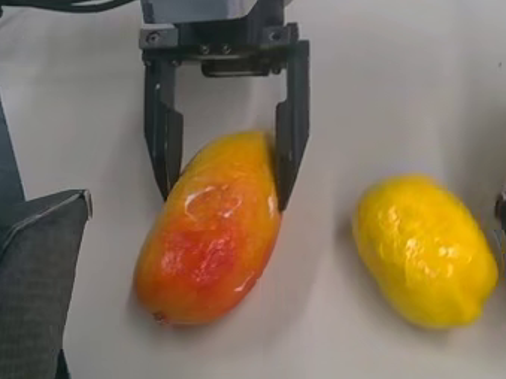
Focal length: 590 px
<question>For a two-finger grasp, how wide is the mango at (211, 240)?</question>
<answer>51 mm.</answer>
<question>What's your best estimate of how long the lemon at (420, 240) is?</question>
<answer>69 mm.</answer>
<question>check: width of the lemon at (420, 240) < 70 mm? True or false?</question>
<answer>True.</answer>
